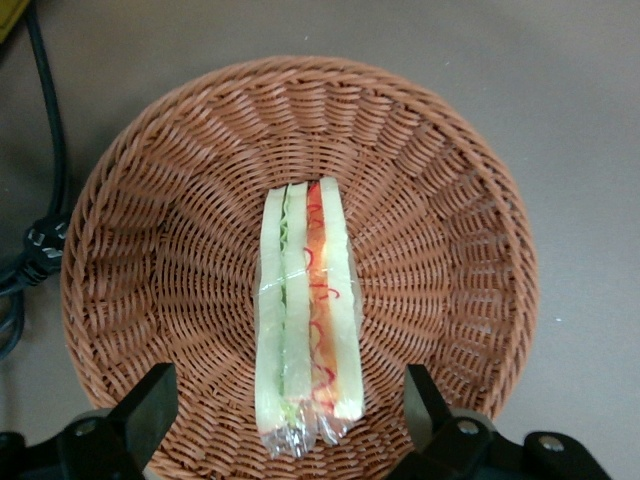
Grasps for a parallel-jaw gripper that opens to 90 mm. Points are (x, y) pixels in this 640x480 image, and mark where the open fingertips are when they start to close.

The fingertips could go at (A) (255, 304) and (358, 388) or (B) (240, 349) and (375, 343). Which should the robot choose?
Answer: B

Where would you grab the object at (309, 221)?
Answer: [[235, 326], [383, 352]]

